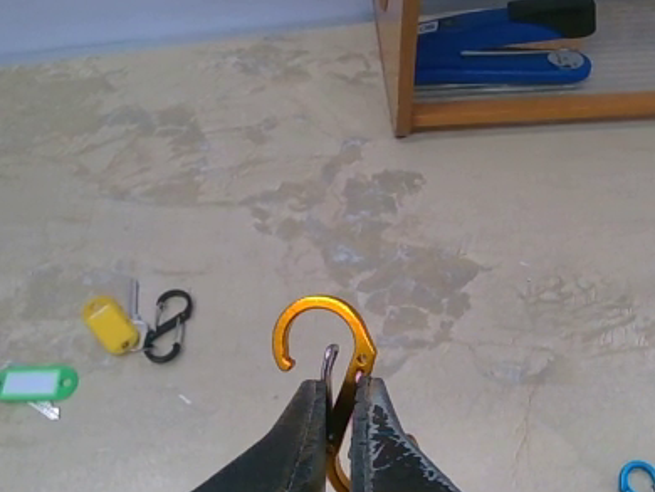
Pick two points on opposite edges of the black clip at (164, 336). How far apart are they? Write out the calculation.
Physical size ≈ 5.0 cm
Endpoints: (156, 363), (180, 291)
Size in the image = √((180 - 156)² + (363 - 291)²) = 76 px
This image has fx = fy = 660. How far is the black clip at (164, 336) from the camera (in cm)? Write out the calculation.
Depth = focal length · physical size / size in the image = 660 · 5.0 / 76 = 43.4 cm
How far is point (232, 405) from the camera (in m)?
0.387
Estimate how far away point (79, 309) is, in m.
0.419
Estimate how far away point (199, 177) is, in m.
0.478
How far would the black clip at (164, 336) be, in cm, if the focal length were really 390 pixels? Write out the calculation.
Depth = focal length · physical size / size in the image = 390 · 5.0 / 76 = 25.7 cm
